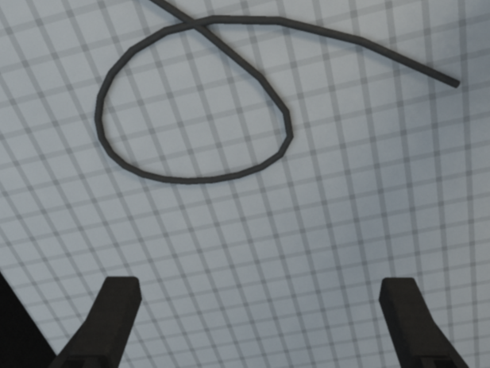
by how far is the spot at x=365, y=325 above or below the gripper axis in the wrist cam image Down: 181 mm
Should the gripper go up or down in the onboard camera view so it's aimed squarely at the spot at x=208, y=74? Up
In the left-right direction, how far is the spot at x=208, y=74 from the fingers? Left: 31 mm
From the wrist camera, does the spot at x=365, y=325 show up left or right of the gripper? Right
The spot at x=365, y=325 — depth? 333 mm
